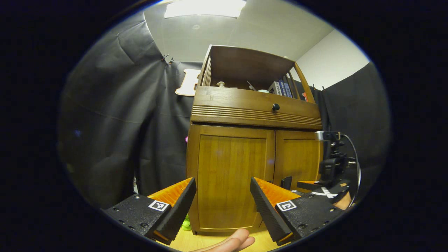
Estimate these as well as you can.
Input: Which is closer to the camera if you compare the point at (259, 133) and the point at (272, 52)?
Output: point at (259, 133)
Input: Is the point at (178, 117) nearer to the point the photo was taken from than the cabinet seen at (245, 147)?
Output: No.
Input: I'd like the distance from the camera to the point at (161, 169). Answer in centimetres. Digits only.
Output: 58
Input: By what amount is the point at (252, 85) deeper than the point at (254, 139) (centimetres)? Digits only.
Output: 42
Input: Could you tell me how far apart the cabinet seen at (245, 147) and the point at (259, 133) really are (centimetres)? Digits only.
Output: 6
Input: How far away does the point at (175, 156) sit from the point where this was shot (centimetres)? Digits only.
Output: 63
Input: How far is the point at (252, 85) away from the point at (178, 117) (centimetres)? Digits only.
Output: 57
